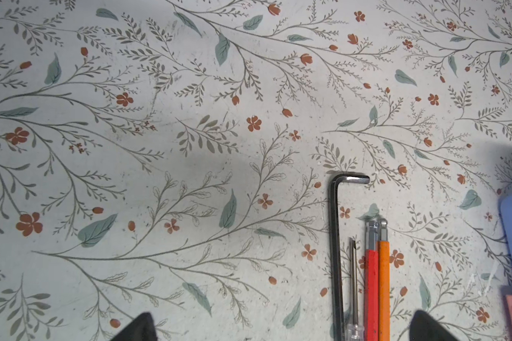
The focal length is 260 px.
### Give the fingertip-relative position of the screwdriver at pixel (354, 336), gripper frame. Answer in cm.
right by 6.5 cm, down by 12.9 cm and forward by 8.3 cm

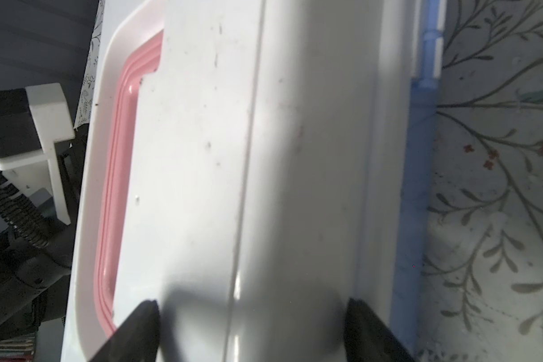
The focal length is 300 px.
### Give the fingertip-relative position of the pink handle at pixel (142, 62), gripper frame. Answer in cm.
left by 4.7 cm, up by 5.9 cm and forward by 7.2 cm

